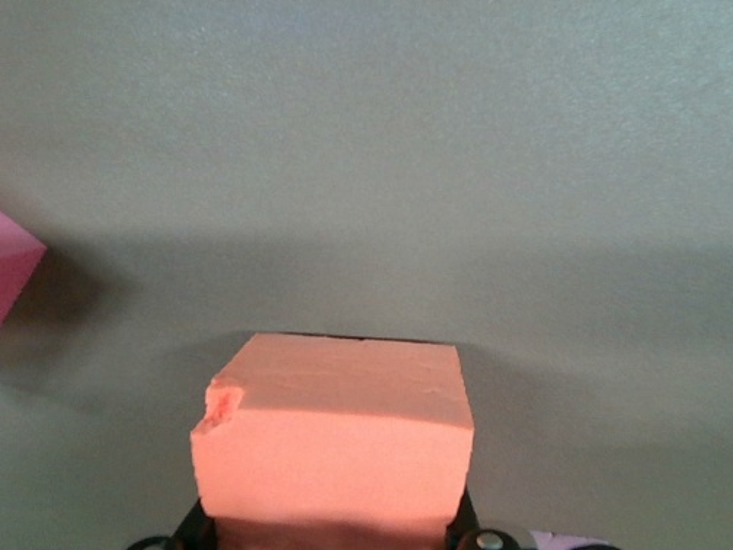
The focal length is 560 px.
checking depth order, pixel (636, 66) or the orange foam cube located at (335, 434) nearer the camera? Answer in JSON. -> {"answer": "orange foam cube located at (335, 434)"}
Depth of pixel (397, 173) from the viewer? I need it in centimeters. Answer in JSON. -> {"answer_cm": 17.7}
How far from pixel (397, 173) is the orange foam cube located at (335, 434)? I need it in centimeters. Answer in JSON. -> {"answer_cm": 9.0}
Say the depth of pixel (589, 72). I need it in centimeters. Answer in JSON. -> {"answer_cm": 16.5}
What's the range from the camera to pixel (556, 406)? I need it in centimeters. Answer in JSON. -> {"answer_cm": 18.6}
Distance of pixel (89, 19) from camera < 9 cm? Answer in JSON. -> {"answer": false}
